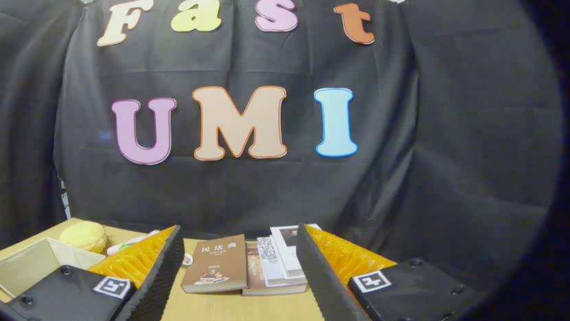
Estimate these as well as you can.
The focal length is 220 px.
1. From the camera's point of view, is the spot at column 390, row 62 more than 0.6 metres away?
yes
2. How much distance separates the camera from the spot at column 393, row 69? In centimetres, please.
88.0
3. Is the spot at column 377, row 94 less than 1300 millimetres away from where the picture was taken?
yes
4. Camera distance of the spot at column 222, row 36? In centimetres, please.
78.9
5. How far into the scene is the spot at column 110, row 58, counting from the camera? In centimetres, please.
70.0
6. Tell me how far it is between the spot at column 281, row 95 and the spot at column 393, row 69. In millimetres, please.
561
